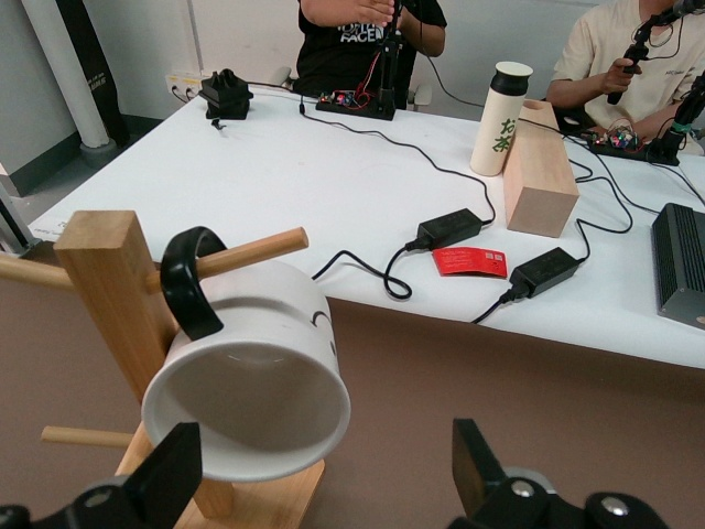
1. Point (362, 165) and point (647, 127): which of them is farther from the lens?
point (647, 127)
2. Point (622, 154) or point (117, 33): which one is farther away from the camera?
point (117, 33)
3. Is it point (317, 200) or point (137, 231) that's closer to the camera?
point (137, 231)
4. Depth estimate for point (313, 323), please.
about 22 centimetres
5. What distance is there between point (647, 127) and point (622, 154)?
about 48 centimetres
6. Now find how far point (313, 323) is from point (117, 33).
about 246 centimetres
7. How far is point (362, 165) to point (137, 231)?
about 75 centimetres
